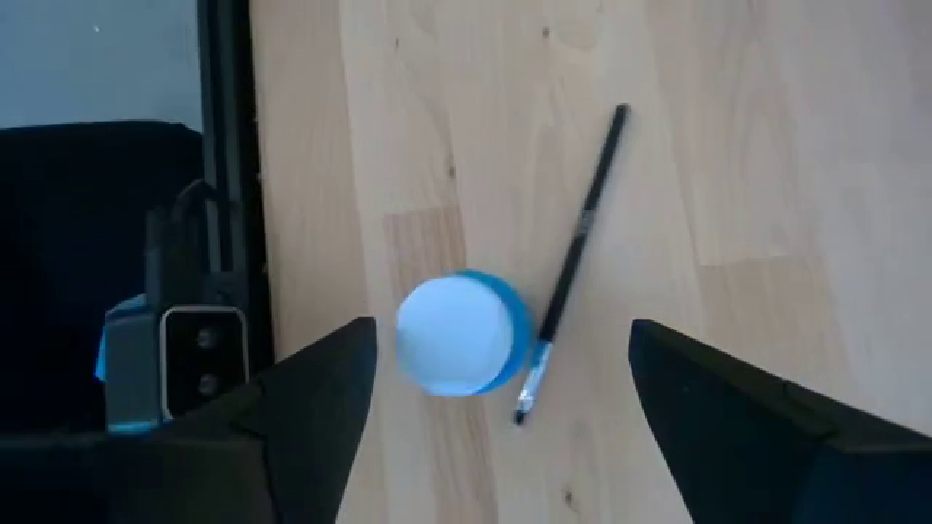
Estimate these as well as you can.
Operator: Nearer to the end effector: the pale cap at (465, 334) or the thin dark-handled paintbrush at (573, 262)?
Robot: the pale cap
